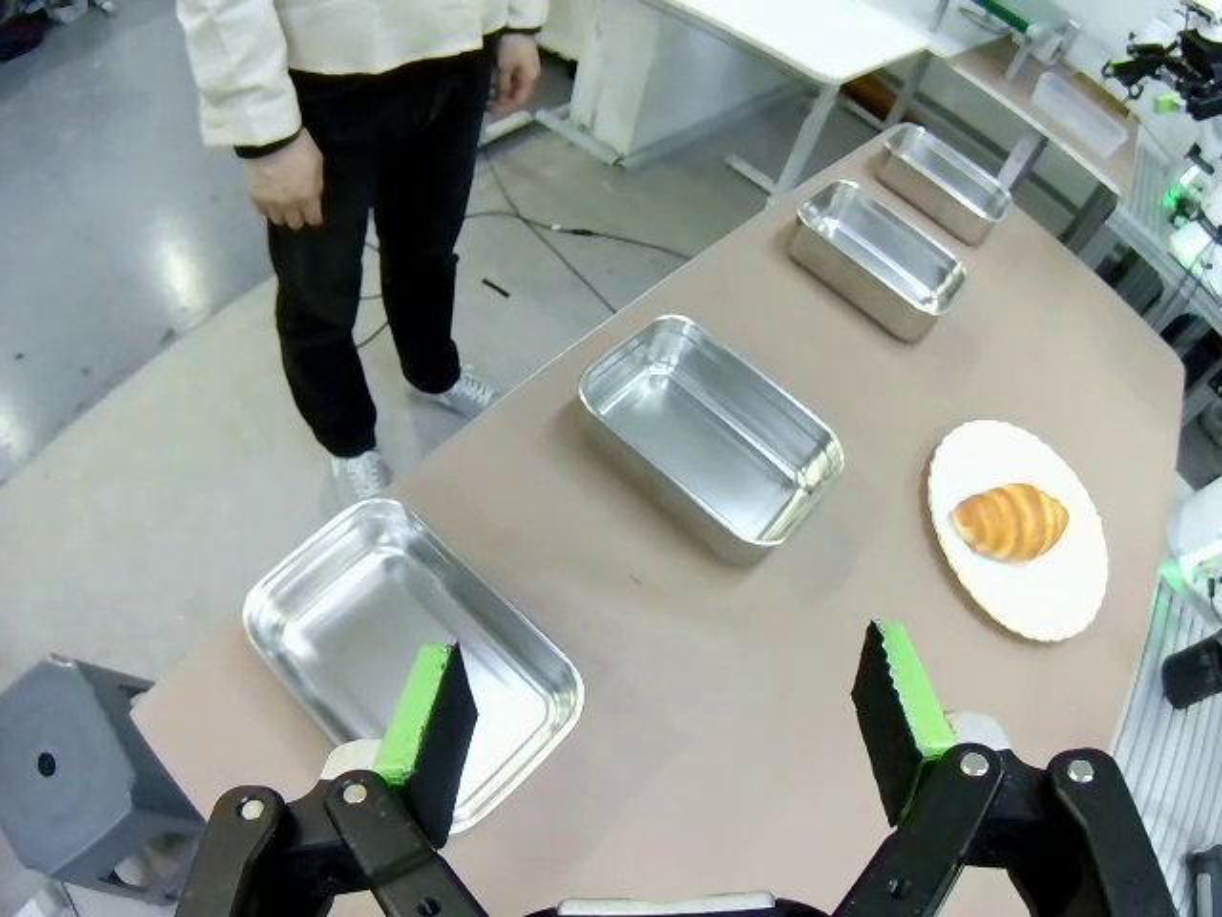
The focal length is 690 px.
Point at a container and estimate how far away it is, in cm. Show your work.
Position in the image: (697, 428)
Endpoints: (613, 352), (803, 518)
Apparent size = √((803 − 613)² + (518 − 352)²) = 252 px
Physical size ≈ 19.0 cm
Distance from the camera = focal length × physical size / apparent size = 690 × 19.0 / 252 = 52.0 cm
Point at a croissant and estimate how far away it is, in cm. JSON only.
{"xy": [1012, 524], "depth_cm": 52.0}
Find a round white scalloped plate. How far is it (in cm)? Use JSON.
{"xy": [1051, 597], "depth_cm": 52.7}
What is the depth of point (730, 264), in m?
0.668
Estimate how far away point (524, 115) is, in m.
2.184
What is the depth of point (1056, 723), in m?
0.474
